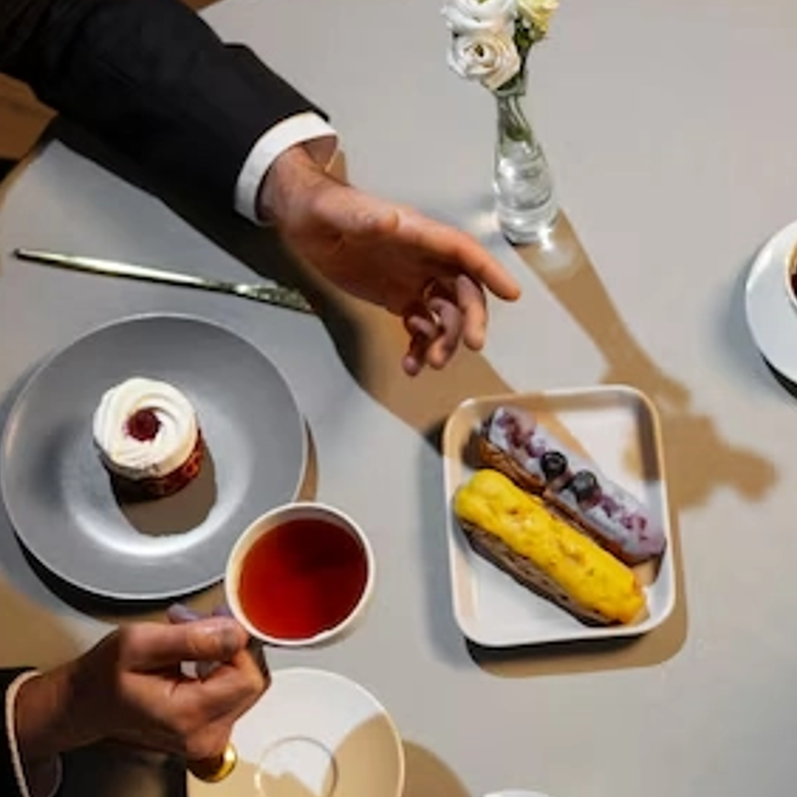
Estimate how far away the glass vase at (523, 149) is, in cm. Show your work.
Edges: (518, 73), (541, 245)
Physical size across the line of sight ≈ 17.4 cm
Size in the image = sqrt((541 - 518)^2 + (245 - 73)^2) = 174 px
Focal length ≈ 1550 px
Depth = focal length * physical size / size in the image = 1550 * 17.4 / 174 = 155.0 cm
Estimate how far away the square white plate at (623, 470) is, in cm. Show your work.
Edges: (559, 390), (559, 643)
Physical size across the line of sight ≈ 24.2 cm
Size in the image = 643 - 390 = 253 px
Depth = focal length * physical size / size in the image = 1550 * 24.2 / 253 = 148.3 cm
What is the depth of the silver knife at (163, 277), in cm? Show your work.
Edges: (16, 248), (309, 302)
Physical size across the line of sight ≈ 30.4 cm
Size in the image = sqrt((309 - 16)^2 + (302 - 248)^2) = 298 px
Depth = focal length * physical size / size in the image = 1550 * 30.4 / 298 = 158.1 cm
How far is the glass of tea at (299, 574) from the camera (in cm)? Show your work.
Edges: (224, 577), (374, 576)
Physical size across the line of sight ≈ 13.6 cm
Size in the image = sqrt((374 - 224)^2 + (577 - 576)^2) = 150 px
Depth = focal length * physical size / size in the image = 1550 * 13.6 / 150 = 140.5 cm
